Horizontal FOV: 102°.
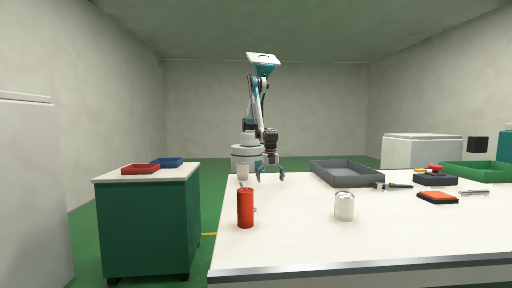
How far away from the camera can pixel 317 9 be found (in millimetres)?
3527

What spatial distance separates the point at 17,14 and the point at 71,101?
1.045m

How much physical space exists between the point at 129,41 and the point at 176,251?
4.700 metres

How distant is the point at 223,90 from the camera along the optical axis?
21.659 feet

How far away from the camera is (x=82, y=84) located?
3.096 metres

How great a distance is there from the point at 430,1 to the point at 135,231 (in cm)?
501.0

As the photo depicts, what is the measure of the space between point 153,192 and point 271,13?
3576 millimetres

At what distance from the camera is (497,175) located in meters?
1.210

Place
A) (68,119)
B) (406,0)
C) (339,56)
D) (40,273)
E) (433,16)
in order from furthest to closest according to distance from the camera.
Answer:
(339,56), (433,16), (406,0), (68,119), (40,273)

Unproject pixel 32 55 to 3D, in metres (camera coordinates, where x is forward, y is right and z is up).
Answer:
(2.350, -2.540, 1.006)

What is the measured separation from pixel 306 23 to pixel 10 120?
4333 millimetres

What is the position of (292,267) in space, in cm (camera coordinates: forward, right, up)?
(52.6, 9.3, -31.4)

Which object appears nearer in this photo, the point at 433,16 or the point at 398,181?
the point at 398,181

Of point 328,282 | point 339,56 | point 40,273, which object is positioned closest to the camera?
point 328,282

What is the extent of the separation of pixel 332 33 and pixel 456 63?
251.6 centimetres

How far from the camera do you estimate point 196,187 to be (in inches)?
73.34

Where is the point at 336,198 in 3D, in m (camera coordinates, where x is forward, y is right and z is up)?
(0.784, 0.305, -0.207)

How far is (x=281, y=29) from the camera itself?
14.102ft

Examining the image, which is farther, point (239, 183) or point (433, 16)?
point (433, 16)

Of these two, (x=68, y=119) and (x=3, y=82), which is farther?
(x=68, y=119)

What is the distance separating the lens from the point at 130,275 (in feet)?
5.001

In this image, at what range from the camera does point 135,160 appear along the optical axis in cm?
463.8

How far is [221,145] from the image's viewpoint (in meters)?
6.794
